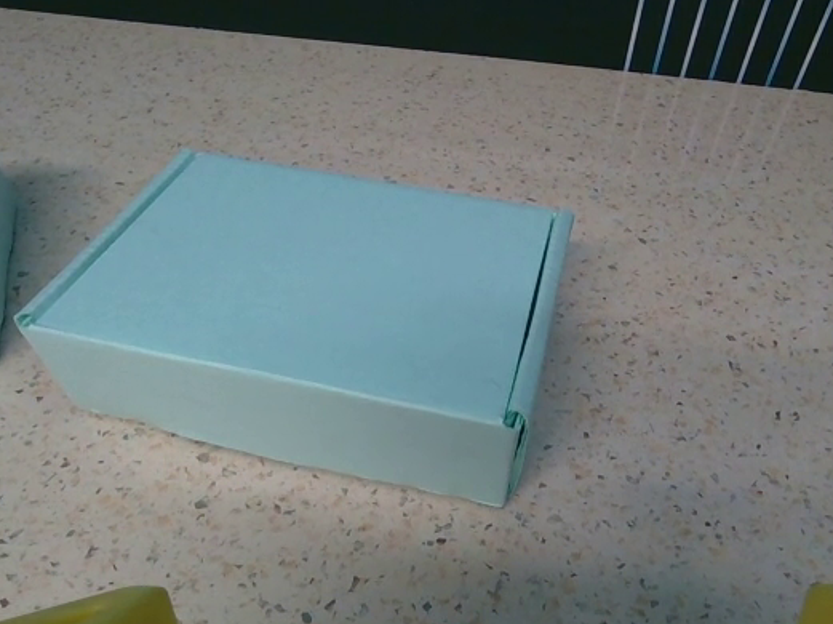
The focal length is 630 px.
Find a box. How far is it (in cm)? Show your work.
Location: (330, 322)
Endpoints: (71, 264), (543, 361)
Apparent size = √((543 - 71)² + (361 - 264)²) = 482 px
Real size ≈ 15.1 cm
Depth = focal length × real size / apparent size = 630 × 15.1 / 482 = 19.7 cm
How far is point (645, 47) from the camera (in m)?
0.40
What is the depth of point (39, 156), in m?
0.31
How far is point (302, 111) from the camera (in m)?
0.35
